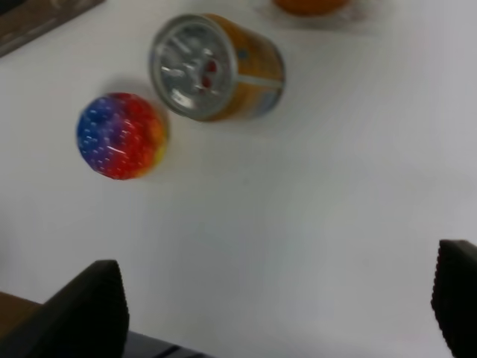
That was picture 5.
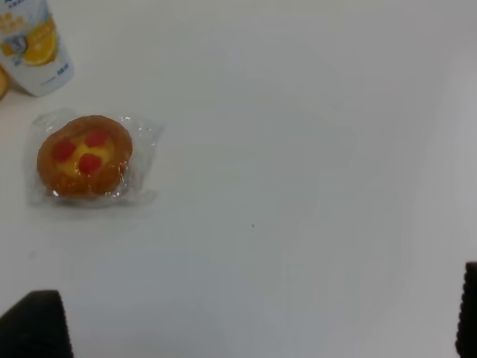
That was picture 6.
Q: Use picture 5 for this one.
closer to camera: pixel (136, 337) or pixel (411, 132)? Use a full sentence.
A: Between pixel (411, 132) and pixel (136, 337), the nearer to the camera turns out to be pixel (411, 132).
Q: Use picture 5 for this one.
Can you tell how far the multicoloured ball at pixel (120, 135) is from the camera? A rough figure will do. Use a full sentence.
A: In camera coordinates, the multicoloured ball at pixel (120, 135) has a depth of 336 mm.
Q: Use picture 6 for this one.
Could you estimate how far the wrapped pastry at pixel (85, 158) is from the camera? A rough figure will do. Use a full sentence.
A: In camera coordinates, the wrapped pastry at pixel (85, 158) has a depth of 454 mm.
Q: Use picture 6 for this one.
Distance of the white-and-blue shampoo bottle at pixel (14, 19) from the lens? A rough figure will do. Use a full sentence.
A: The estimated depth of the white-and-blue shampoo bottle at pixel (14, 19) from the camera is 484 mm.
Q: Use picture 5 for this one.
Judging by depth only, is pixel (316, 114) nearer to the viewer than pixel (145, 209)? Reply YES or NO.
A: YES
